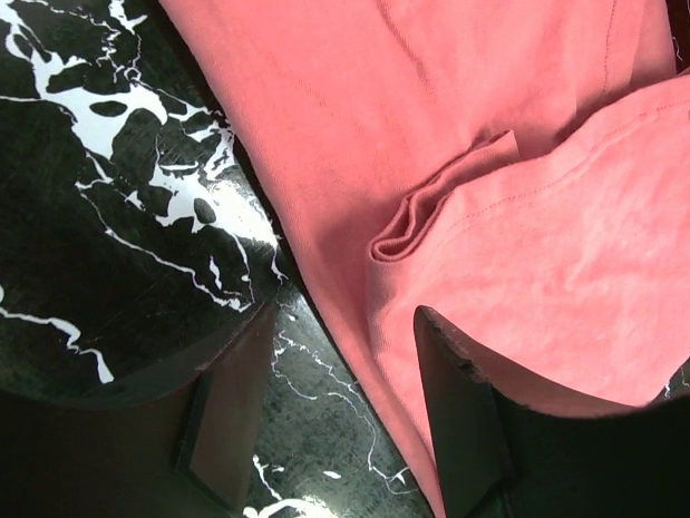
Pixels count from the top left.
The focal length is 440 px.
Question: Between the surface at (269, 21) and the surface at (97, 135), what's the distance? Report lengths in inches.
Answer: 2.6 in

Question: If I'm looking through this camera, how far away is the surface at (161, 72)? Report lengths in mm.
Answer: 140 mm

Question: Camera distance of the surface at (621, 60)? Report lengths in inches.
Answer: 8.8 in

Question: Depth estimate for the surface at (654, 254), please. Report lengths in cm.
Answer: 25.1 cm

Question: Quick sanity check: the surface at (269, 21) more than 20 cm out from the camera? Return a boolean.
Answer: false

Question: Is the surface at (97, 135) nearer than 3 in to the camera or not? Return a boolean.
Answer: false

